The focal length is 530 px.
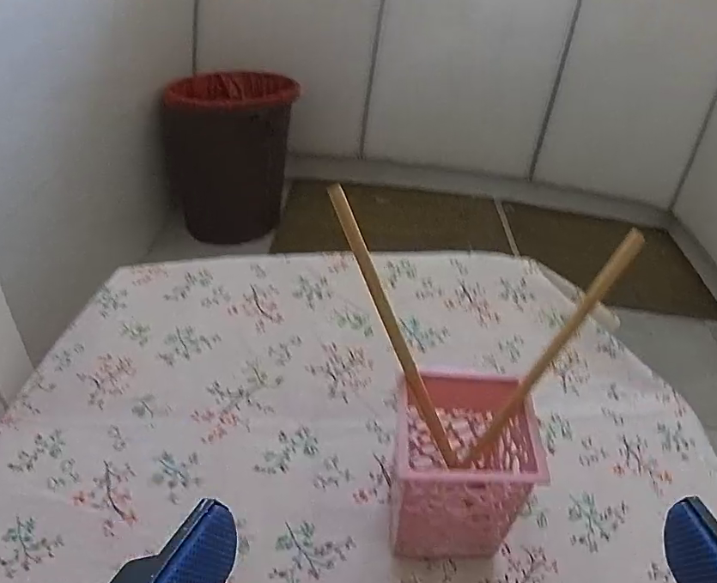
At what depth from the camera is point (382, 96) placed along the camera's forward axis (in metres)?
1.12

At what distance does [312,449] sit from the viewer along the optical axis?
367mm

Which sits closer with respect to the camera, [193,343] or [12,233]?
[193,343]

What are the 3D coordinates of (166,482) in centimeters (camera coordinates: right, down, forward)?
(-13.8, 12.6, 33.5)

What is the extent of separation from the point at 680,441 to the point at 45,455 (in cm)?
52.4

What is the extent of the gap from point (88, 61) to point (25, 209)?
241 mm

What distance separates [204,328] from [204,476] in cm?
15.2

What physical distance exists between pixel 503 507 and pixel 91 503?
0.28m

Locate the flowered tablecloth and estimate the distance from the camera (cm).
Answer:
(154,416), 38.1 cm

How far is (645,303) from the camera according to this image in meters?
1.00

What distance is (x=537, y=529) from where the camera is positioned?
1.048 feet

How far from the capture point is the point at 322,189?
1.24 m

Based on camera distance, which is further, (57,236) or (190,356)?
(57,236)

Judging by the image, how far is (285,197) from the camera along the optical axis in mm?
1221

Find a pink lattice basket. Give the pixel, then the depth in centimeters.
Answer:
(467,494), 25.0 centimeters

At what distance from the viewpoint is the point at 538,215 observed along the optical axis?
124.4 cm

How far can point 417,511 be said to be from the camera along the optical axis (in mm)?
265

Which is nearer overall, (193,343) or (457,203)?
(193,343)

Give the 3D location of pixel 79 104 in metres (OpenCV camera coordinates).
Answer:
(-0.414, -0.278, 0.662)

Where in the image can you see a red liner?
(232,88)
